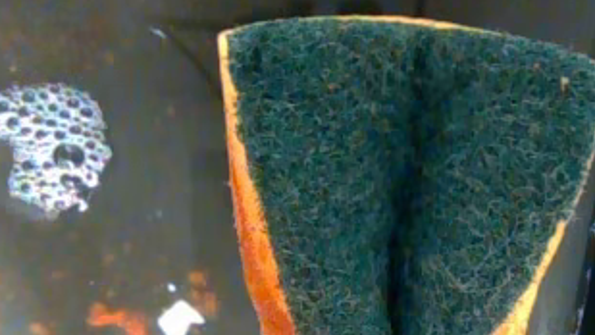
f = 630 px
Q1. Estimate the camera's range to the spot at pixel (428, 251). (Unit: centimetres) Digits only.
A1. 9.3

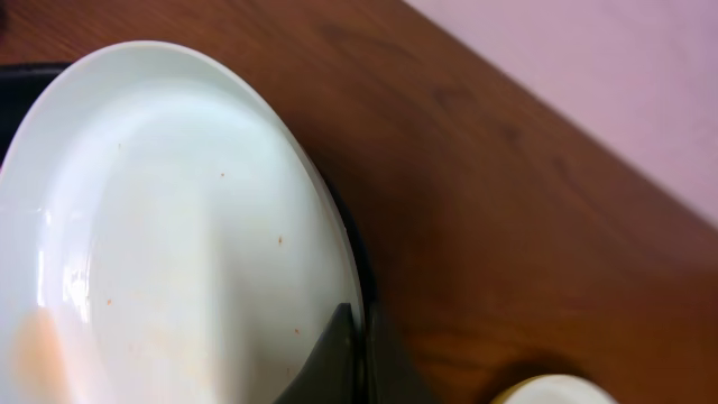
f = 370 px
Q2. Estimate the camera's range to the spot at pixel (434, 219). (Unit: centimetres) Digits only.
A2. 33.7

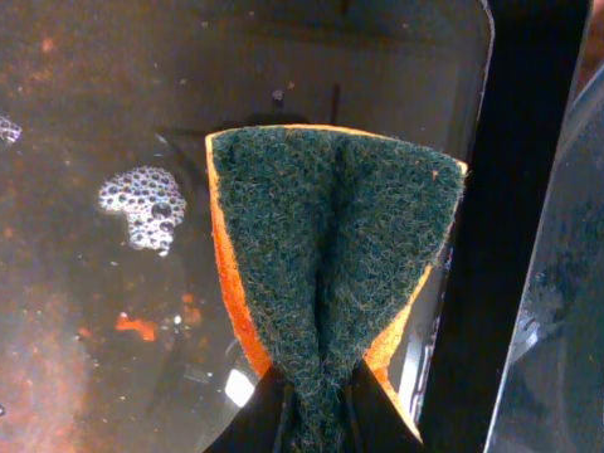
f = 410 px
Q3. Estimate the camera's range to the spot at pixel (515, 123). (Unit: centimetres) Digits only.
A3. 12.3

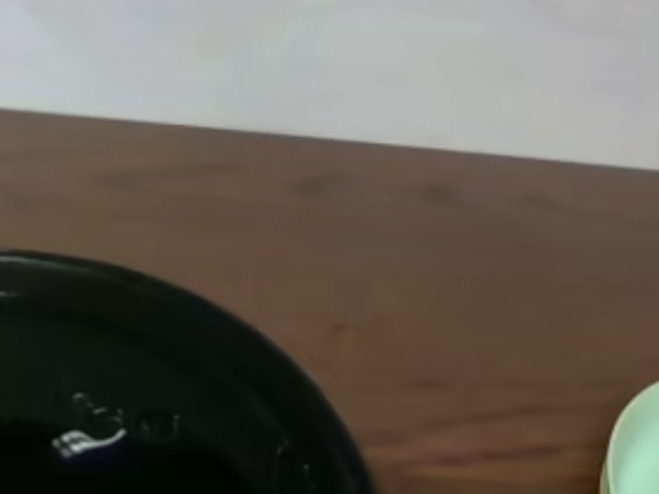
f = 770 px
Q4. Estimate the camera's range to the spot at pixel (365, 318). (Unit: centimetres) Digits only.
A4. 41.0

